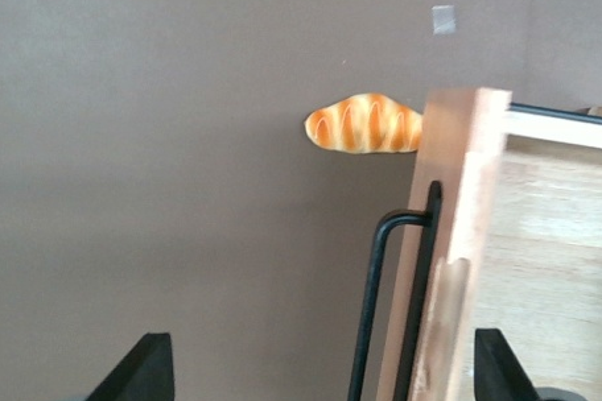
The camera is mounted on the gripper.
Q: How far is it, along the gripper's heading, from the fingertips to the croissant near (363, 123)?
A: 372 mm
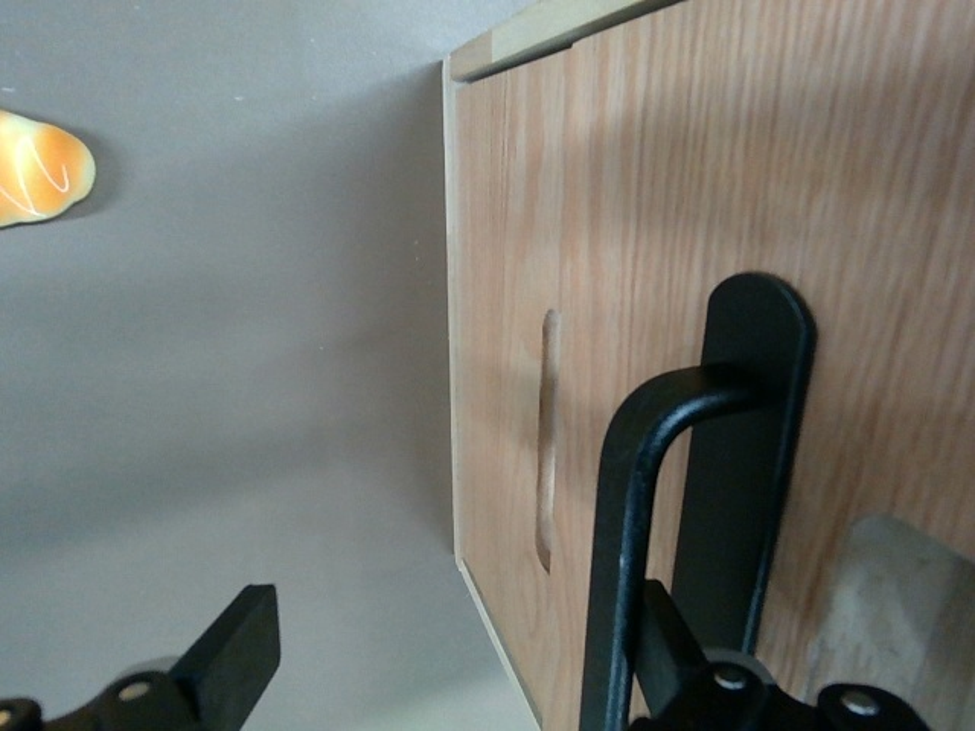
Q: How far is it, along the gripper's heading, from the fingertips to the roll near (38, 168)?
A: 120 mm
